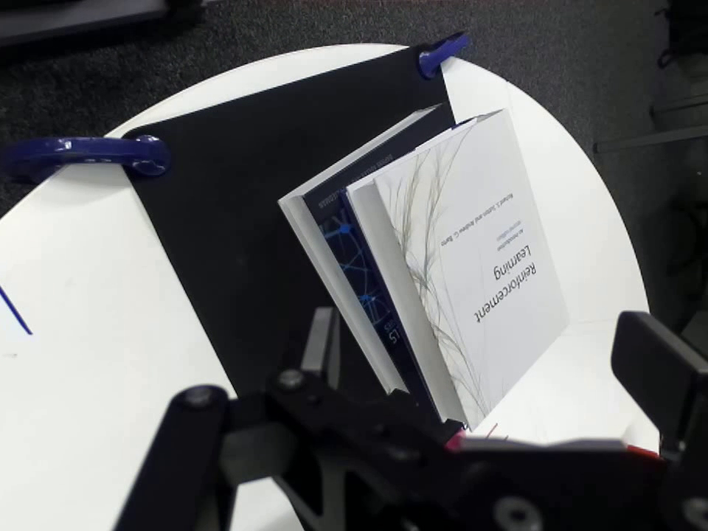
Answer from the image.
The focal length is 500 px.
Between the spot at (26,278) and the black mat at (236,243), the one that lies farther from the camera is the black mat at (236,243).
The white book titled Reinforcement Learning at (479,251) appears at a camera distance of 0.437 m.
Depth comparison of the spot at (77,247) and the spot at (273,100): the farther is the spot at (273,100).
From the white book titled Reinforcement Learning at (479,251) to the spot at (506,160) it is 0.094 m.
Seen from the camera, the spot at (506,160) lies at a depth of 0.462 m.
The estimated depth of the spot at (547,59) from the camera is 2.000 m.
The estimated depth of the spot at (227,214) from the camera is 0.428 m.
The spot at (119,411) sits 0.382 m from the camera.
